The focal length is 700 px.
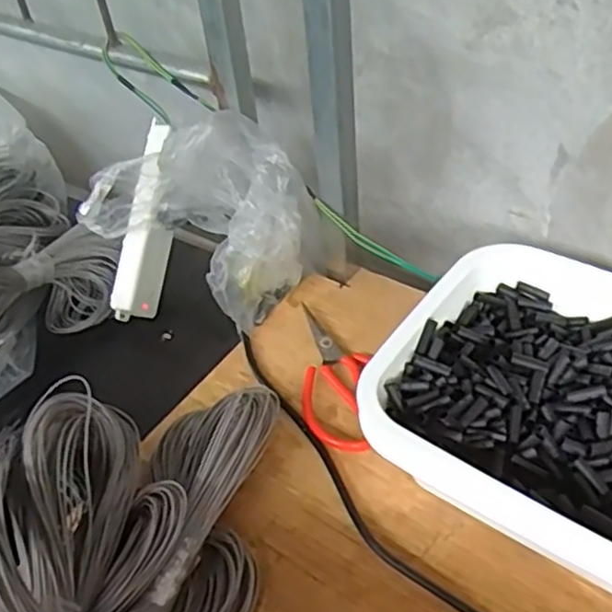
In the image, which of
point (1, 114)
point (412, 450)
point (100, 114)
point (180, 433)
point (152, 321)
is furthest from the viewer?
point (100, 114)

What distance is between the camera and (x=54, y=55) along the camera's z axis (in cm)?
86.3

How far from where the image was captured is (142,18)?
2.361 feet

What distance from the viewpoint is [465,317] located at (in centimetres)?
52.7

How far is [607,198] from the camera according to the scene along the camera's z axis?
1.803 feet

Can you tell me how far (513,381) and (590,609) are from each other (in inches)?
5.79

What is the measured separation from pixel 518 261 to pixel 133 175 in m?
0.369

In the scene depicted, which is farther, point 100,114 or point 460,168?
point 100,114

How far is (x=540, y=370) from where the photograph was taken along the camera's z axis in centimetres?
48.8

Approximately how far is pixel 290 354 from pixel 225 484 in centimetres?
15.3

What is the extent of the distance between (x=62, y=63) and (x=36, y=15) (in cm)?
12.1

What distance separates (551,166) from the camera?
562 millimetres

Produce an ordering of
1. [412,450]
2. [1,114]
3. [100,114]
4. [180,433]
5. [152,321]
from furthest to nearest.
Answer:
1. [100,114]
2. [1,114]
3. [152,321]
4. [180,433]
5. [412,450]

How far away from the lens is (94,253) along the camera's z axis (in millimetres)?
743

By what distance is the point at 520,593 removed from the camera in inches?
17.19

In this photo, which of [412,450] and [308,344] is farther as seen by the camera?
[308,344]

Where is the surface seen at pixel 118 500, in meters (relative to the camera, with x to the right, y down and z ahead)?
(-0.123, 0.127, 0.452)

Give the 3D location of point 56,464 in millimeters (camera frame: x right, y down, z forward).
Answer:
(-158, 100, 437)

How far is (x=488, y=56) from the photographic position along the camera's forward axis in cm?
53.4

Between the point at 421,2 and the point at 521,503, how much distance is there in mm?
375

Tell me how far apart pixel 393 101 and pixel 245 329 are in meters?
0.239

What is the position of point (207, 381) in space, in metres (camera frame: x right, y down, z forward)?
(-0.084, 0.065, 0.594)
